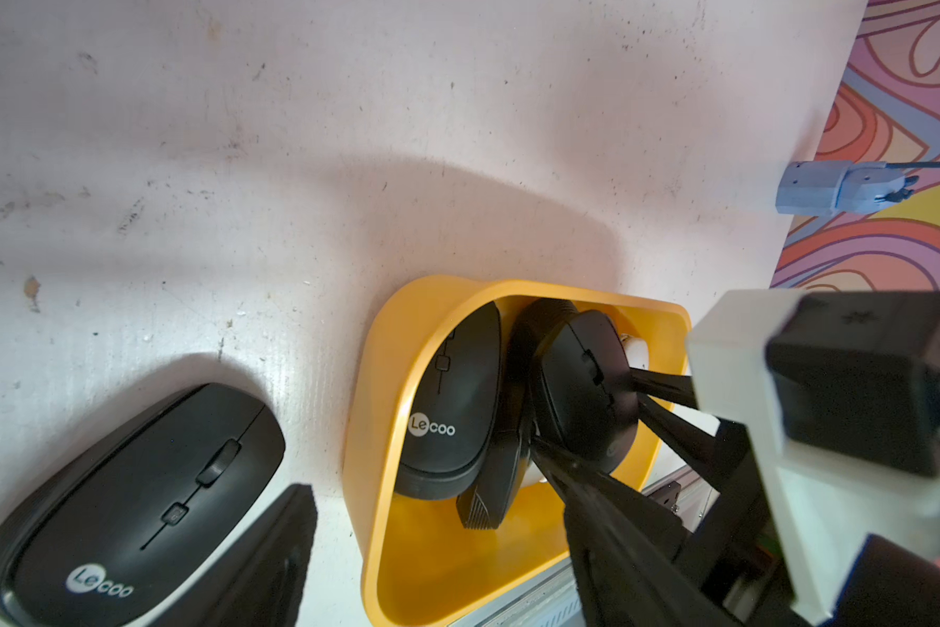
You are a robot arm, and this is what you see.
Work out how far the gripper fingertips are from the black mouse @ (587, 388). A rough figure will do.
about 13 centimetres

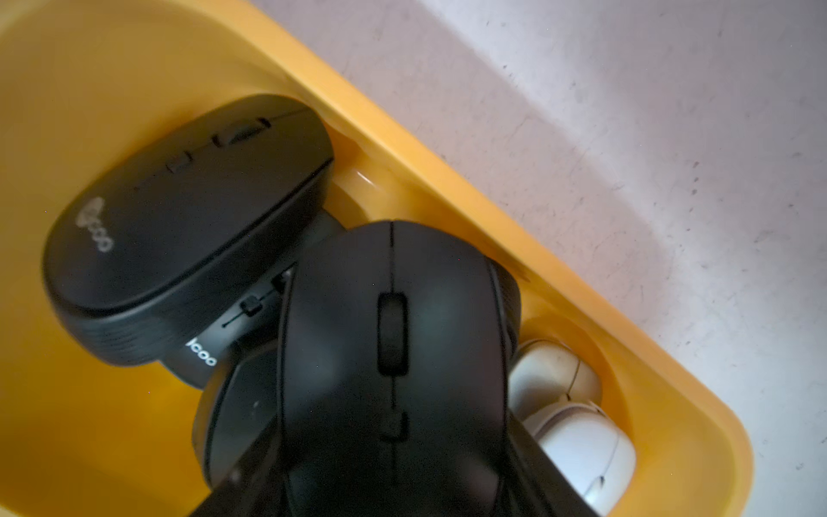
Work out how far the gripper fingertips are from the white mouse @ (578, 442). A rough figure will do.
about 7 centimetres

